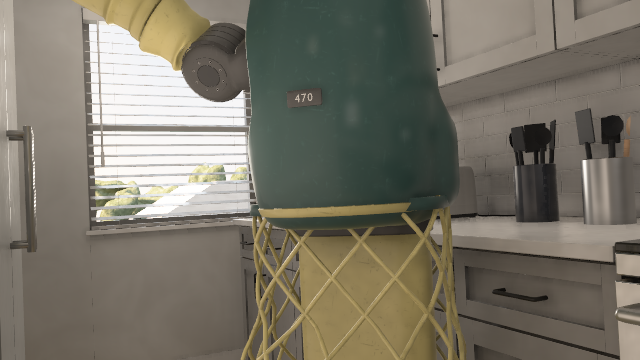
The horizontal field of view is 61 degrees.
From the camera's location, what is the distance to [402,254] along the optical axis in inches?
43.83

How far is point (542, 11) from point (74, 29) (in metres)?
2.42

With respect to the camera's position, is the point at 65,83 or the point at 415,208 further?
the point at 65,83

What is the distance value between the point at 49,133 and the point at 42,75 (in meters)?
0.30

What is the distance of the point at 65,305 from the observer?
2828 millimetres

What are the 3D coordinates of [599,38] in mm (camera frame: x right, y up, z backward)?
(682, 345, -1326)

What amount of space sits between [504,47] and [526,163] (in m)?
0.52

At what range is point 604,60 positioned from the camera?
156.2cm

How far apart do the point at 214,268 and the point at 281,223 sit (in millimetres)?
2316

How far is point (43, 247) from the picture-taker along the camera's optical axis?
2.80 meters

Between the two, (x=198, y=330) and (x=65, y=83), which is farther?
(x=198, y=330)

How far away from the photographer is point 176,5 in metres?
1.03

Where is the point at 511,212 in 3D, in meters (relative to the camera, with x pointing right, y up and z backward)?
(0.704, -0.119, -1.998)

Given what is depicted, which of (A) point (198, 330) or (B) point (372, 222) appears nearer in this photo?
(B) point (372, 222)

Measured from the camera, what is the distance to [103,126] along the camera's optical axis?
3033 mm

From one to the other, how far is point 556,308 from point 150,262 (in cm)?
240.1

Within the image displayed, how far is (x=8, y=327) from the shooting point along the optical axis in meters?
1.31

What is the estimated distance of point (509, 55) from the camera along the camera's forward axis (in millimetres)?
1558

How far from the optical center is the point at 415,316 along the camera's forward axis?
1.11 metres

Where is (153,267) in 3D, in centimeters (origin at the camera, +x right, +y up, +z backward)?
(-92.8, -48.8, -303.0)

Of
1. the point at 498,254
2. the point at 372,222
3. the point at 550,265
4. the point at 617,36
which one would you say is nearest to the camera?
the point at 372,222

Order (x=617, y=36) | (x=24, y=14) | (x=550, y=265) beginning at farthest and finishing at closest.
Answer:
(x=24, y=14), (x=617, y=36), (x=550, y=265)

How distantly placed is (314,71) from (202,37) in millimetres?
273
